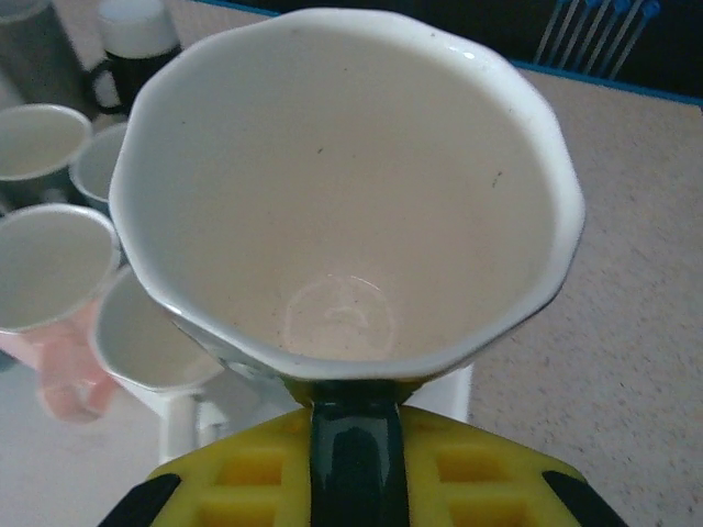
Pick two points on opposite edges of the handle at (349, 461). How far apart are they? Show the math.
True size ~ 1.5 cm
Edge pixels: (310, 462), (403, 460)
Apparent size = sqrt((403 - 310)**2 + (462 - 460)**2) = 93 px
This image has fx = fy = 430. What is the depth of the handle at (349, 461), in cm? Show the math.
Distance = focal length * true size / apparent size = 430 * 1.5 / 93 = 6.9 cm
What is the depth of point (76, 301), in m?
0.25
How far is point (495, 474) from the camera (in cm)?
6.8
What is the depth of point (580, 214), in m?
0.07
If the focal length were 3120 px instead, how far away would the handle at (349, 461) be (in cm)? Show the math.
Distance = focal length * true size / apparent size = 3120 * 1.5 / 93 = 50.3 cm
